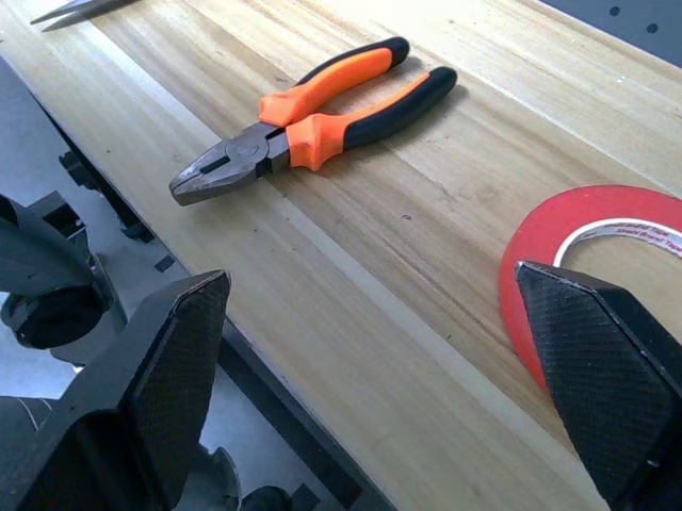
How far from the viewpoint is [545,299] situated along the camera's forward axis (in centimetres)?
9.0

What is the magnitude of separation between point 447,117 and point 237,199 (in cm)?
11.8

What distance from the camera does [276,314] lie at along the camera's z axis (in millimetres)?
168

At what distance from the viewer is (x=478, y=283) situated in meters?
0.174

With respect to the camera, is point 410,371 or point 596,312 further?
point 410,371

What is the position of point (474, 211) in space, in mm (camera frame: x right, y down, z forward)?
(63, -19, 191)

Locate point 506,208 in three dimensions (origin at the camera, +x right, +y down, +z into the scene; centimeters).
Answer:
(7.9, -2.1, 19.2)

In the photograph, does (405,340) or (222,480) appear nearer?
(405,340)

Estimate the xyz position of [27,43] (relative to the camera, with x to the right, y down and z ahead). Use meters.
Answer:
(-0.191, -0.131, 0.258)

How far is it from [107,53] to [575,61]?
28.5cm

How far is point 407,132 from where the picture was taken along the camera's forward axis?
219 millimetres

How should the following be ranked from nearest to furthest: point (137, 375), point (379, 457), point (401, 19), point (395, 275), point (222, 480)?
point (137, 375), point (379, 457), point (395, 275), point (401, 19), point (222, 480)

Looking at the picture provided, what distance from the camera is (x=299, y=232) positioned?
0.611 ft

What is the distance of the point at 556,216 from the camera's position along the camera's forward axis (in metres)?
0.183

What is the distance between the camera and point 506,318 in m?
0.164

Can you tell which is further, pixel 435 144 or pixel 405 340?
pixel 435 144

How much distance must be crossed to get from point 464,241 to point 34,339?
0.489m

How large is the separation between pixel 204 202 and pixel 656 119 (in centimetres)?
24.1

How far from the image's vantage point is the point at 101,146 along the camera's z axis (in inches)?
8.47

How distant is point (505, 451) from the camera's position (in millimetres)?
143

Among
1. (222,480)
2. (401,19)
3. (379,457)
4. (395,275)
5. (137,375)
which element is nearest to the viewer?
(137,375)

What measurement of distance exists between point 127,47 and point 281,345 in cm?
21.7
